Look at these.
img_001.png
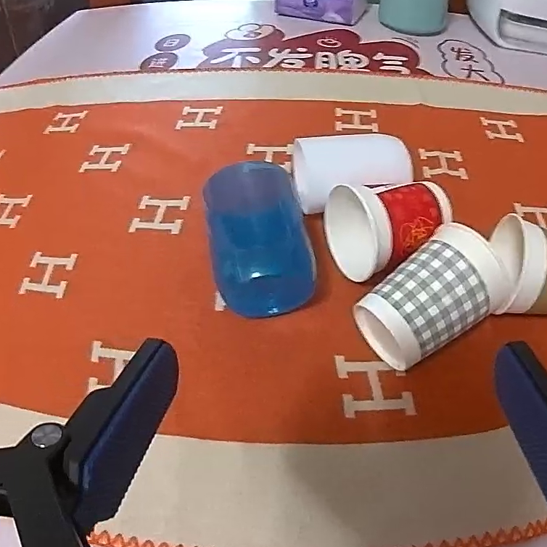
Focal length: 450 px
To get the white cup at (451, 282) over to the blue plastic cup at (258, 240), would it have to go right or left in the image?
Left
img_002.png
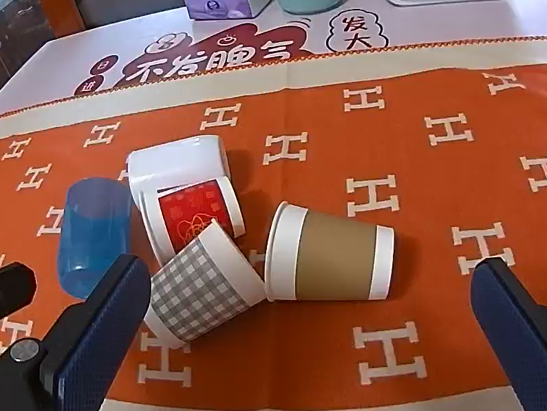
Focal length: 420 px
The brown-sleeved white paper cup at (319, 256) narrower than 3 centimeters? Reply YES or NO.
NO
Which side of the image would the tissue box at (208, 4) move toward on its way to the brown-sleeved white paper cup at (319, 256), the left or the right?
Right
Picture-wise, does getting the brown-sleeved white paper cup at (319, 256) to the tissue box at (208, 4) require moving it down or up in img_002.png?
Up
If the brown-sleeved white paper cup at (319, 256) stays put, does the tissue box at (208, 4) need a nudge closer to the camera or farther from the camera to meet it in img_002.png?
Closer
